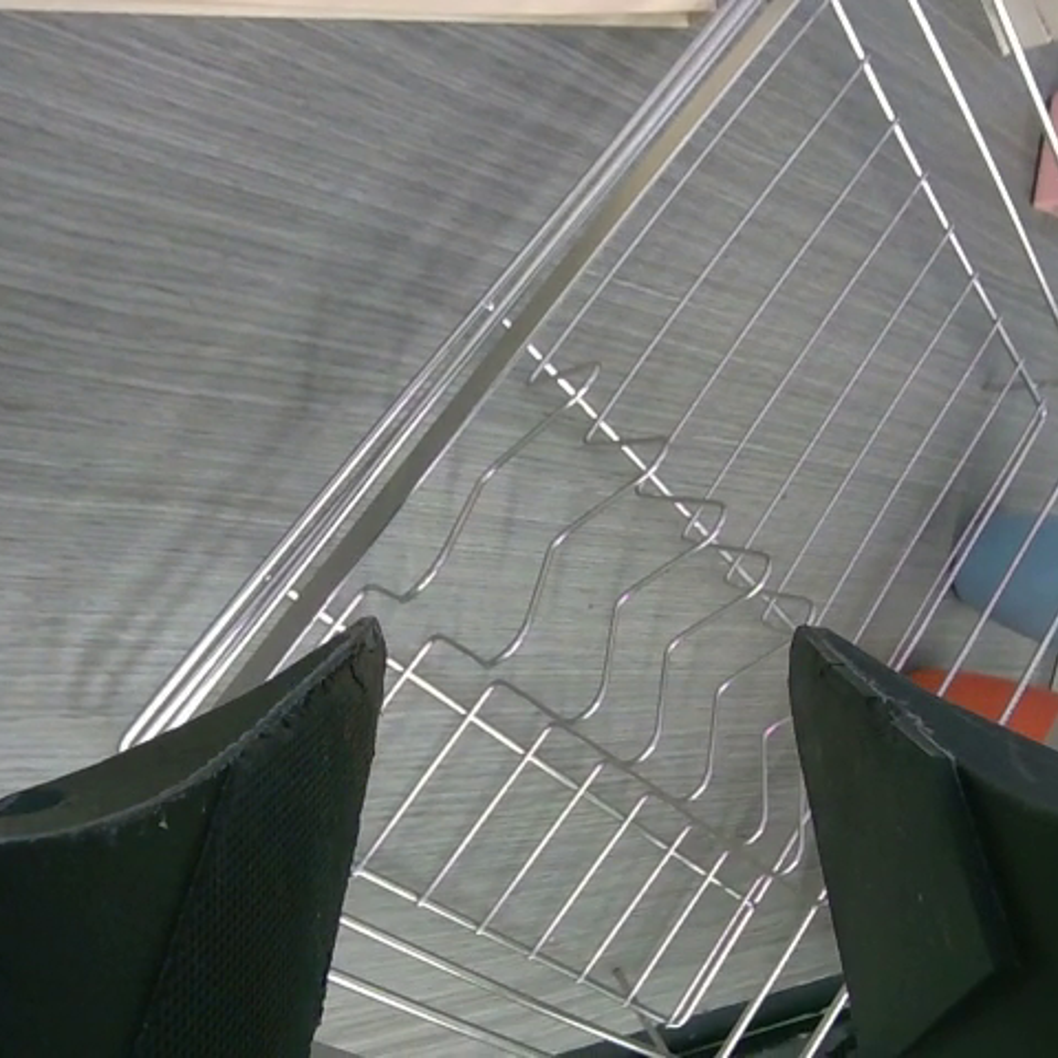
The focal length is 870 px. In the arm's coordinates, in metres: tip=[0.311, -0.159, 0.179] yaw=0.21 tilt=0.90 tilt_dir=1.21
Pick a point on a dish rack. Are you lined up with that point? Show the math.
Dish rack: pixel (737, 408)
Where the gripper would land if it went straight down: (321, 526)
Error right in the picture ≈ 0.180 m
Error up in the picture ≈ 0.035 m
Picture right, in the arm's axes = (cos(yaw), sin(yaw)) = (cos(0.21), sin(0.21)) = (0.978, 0.208)
Picture up, in the arm's axes = (-sin(yaw), cos(yaw)) = (-0.208, 0.978)
Move = error right × picture right + error up × picture up = 0.180 × (0.978, 0.208) + 0.035 × (-0.208, 0.978) = (0.169, 0.072) m
Goal = tip + move = (0.311, -0.159) + (0.169, 0.072) = (0.480, -0.087) m
Distance to move = √(0.169² + 0.072²) = 0.184 m
Lined up (within 0.02 m)? 0.184 ≥ 0.02, so no
